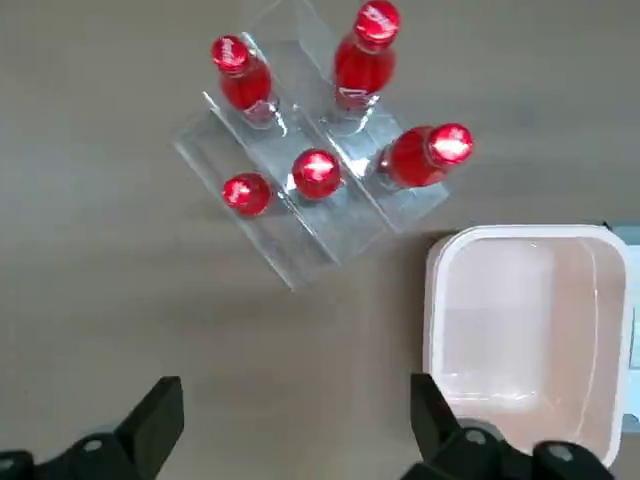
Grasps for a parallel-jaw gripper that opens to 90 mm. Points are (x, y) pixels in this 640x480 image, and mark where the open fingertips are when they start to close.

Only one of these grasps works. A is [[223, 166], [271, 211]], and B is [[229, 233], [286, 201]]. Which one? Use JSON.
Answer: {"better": "A", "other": "misses"}

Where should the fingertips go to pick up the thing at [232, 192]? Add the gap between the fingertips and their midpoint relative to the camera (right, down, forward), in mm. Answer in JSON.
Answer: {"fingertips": [[247, 221], [248, 167]], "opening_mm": 56, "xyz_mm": [-76, -49, 406]}

